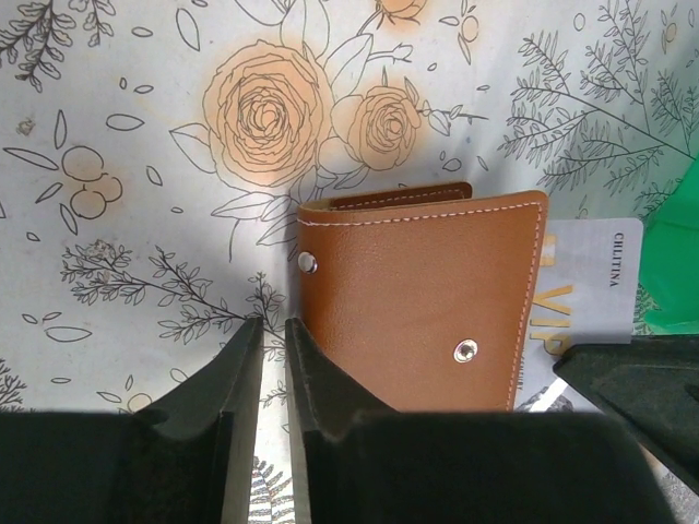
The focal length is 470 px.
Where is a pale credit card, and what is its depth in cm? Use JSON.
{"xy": [592, 248], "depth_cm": 14.8}
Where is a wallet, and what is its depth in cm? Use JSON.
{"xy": [418, 259], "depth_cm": 13.6}
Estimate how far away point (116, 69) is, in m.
0.110
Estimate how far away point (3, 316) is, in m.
0.116
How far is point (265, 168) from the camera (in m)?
0.135
